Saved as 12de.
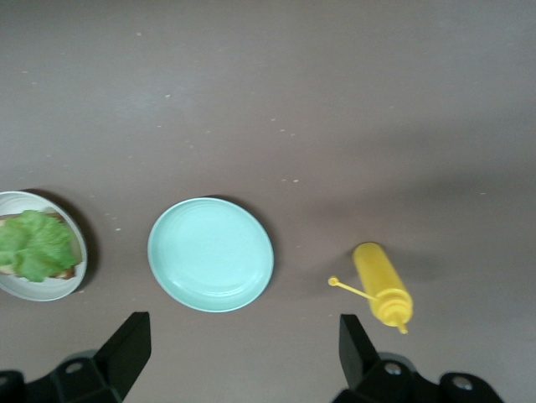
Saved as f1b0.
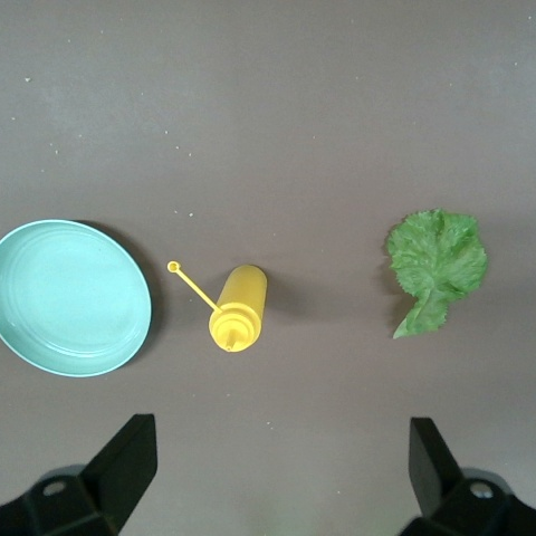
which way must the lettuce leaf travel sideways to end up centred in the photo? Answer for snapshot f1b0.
left
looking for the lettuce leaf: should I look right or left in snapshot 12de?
left
